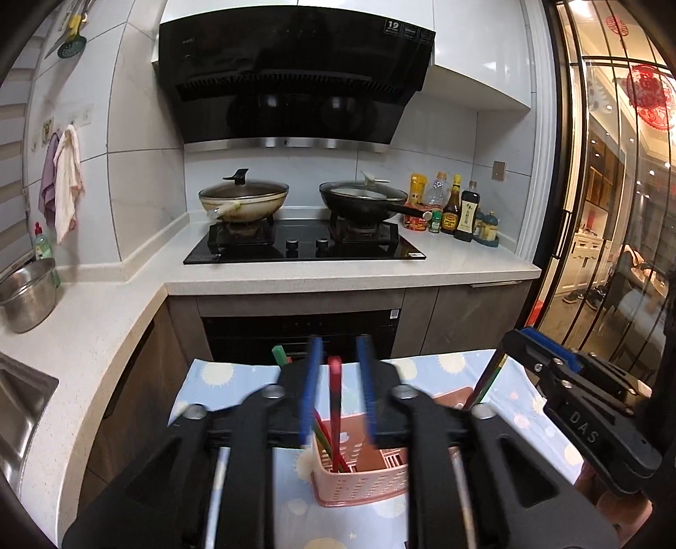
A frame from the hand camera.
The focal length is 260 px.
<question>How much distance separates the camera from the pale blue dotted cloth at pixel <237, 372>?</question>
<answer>0.410 m</answer>
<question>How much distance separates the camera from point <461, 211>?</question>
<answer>1.017 m</answer>
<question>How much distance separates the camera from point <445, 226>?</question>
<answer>1.108 m</answer>
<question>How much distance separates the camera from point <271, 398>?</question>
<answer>0.073 m</answer>
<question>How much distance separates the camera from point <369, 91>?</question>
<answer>0.773 m</answer>
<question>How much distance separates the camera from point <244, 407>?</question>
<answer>0.068 m</answer>
